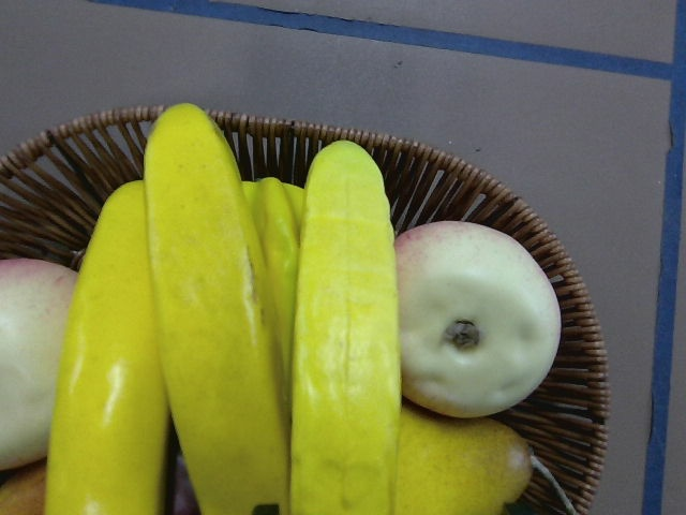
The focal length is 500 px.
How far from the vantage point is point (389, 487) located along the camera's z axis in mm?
134

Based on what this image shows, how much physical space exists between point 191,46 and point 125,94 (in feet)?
0.145

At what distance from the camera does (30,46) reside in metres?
0.271

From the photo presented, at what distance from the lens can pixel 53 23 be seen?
273mm

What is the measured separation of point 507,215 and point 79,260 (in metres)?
0.209

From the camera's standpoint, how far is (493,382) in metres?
0.179

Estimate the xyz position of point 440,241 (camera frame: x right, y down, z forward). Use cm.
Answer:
(3.7, -0.5, 19.0)

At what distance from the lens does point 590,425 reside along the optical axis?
0.218 m

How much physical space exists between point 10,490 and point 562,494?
0.225 metres

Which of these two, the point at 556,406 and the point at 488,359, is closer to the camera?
the point at 488,359

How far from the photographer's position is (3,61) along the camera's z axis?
0.886ft

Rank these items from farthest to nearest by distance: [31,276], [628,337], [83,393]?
1. [628,337]
2. [31,276]
3. [83,393]

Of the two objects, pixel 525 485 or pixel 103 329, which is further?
pixel 525 485

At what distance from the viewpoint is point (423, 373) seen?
184mm

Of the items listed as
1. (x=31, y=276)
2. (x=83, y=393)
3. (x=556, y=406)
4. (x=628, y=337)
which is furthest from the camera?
(x=628, y=337)

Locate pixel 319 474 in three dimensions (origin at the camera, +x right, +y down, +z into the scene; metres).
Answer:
(-0.006, 0.058, 0.131)

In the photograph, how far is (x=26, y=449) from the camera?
180mm

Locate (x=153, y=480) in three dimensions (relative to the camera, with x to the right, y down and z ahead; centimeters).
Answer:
(-6.2, 7.3, 16.0)

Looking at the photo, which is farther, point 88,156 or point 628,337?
point 628,337

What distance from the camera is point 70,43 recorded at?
0.891 ft

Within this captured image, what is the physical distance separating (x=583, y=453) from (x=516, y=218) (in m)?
0.108

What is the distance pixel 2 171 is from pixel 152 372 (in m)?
0.128

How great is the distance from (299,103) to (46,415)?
18.8 cm
